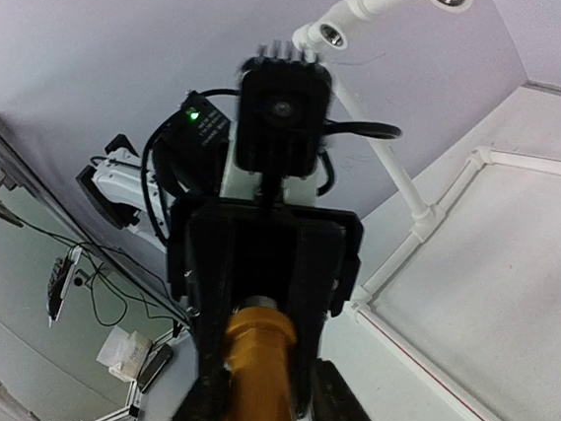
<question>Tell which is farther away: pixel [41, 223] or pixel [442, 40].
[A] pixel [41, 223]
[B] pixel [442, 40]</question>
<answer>A</answer>
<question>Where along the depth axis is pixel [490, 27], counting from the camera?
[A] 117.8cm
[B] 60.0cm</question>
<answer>B</answer>
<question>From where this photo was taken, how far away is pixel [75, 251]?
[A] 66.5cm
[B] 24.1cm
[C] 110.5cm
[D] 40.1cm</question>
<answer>A</answer>
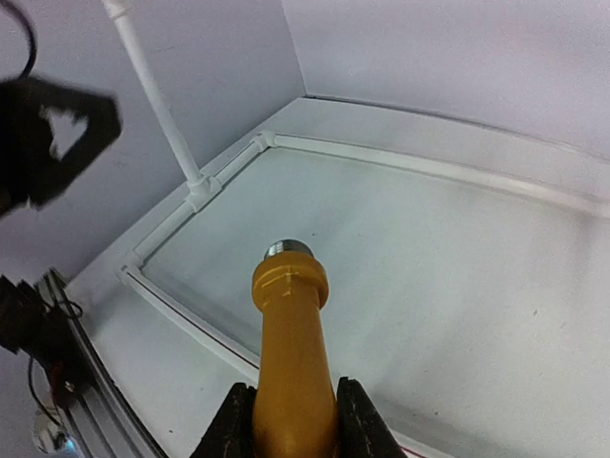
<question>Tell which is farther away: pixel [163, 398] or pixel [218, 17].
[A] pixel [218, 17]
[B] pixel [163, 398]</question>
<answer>A</answer>
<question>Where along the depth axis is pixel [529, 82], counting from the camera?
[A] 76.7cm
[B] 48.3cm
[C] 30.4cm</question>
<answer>B</answer>
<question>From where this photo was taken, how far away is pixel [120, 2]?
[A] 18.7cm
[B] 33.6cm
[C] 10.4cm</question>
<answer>B</answer>
